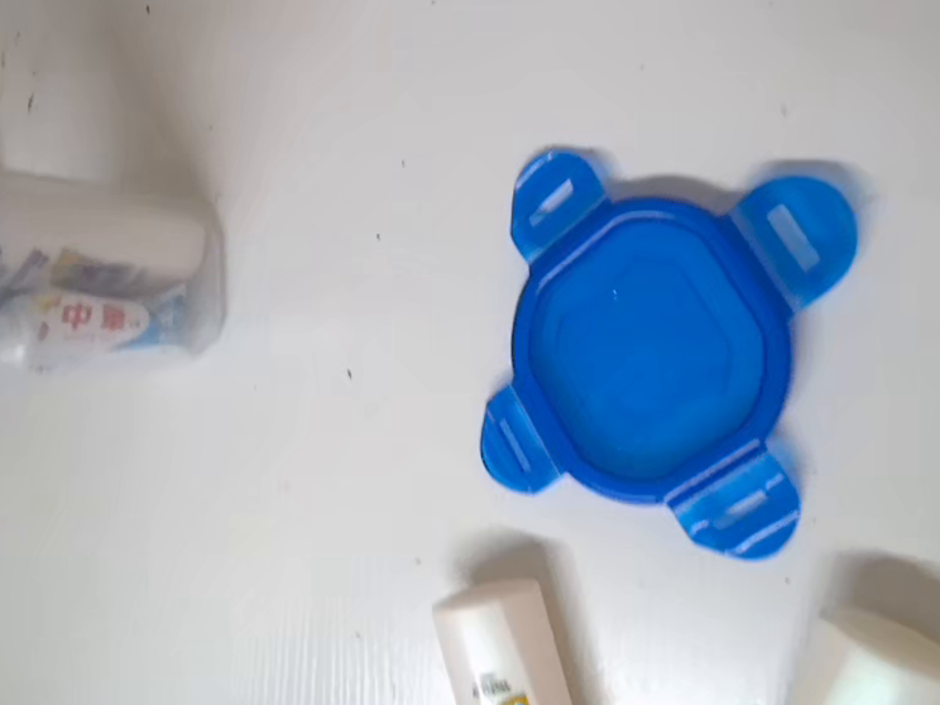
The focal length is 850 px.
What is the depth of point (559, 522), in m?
0.28
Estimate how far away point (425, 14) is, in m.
0.29
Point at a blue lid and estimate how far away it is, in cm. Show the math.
Location: (663, 298)
Endpoints: (517, 310), (791, 370)
Apparent size = √((791 − 517)² + (370 − 310)²) = 280 px
Physical size ≈ 8.2 cm
Distance = focal length × physical size ÷ apparent size = 850 × 8.2 ÷ 280 = 24.9 cm
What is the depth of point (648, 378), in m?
0.25
